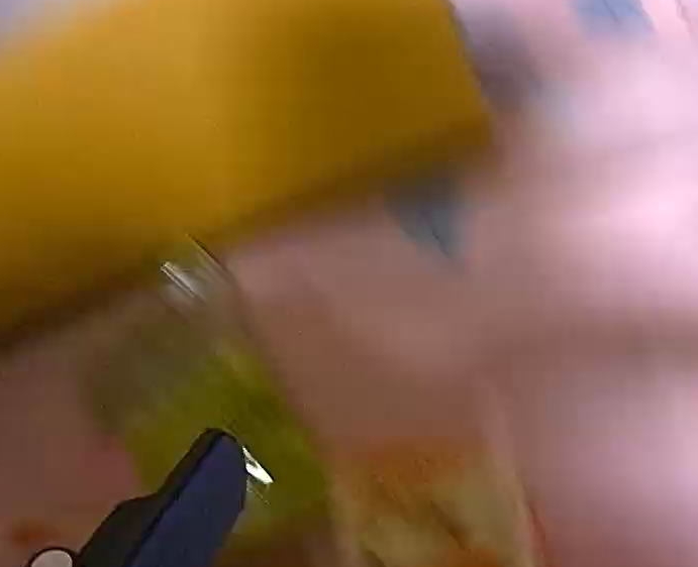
closer one (the spot at <565, 517>, the spot at <68, 426>): spot at <565, 517>
3D dist the spot at <565, 517> to the spot at <160, 371> (mm): 143
the spot at <113, 197> camera depth (mm): 187
